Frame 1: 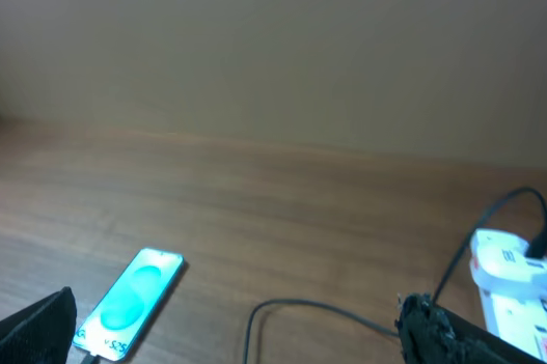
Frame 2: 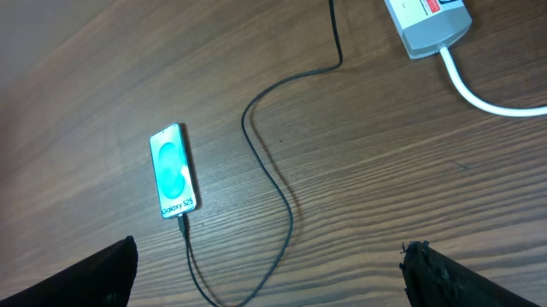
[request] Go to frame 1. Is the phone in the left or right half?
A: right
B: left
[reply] B: left
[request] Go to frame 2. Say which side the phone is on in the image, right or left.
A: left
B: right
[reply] A: left
